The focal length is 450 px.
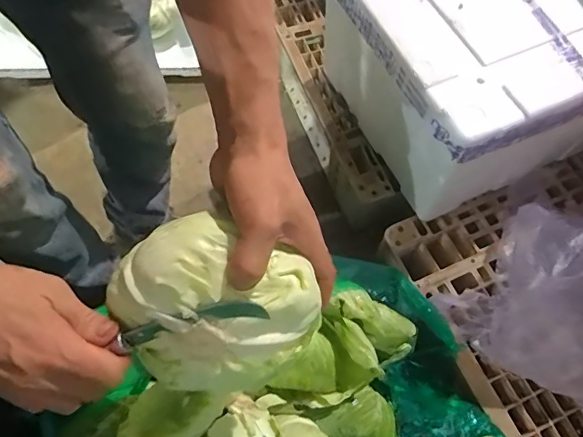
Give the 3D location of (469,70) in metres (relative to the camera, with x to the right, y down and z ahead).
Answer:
(0.262, -0.217, 0.642)

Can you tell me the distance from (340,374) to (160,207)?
17.47 inches

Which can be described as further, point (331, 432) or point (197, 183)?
point (197, 183)

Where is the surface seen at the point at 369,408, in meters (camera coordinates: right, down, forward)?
(0.108, 0.260, 0.605)

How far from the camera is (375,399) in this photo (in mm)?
615

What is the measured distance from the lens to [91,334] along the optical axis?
341 millimetres

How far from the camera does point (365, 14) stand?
70.9cm

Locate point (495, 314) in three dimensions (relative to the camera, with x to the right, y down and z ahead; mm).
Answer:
(332, 156, 706)

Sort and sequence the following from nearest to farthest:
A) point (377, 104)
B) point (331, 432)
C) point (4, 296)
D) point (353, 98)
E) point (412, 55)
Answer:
point (4, 296) → point (331, 432) → point (412, 55) → point (377, 104) → point (353, 98)

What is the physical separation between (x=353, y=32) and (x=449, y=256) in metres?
0.430

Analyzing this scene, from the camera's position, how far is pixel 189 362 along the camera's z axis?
0.363 m

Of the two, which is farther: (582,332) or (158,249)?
(582,332)

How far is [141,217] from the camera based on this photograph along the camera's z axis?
2.716 feet

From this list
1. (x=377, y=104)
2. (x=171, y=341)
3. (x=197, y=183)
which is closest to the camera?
(x=171, y=341)

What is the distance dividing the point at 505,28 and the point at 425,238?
363 millimetres

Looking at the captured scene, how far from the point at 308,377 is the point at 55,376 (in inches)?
12.53

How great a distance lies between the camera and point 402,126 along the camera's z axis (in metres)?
0.725

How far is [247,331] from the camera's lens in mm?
350

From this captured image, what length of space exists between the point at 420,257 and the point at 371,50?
366 millimetres

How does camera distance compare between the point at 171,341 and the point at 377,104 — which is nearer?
the point at 171,341

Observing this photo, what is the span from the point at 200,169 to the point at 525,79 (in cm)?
69.5

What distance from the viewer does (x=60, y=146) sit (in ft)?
3.560

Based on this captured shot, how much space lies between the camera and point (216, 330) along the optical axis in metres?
0.344
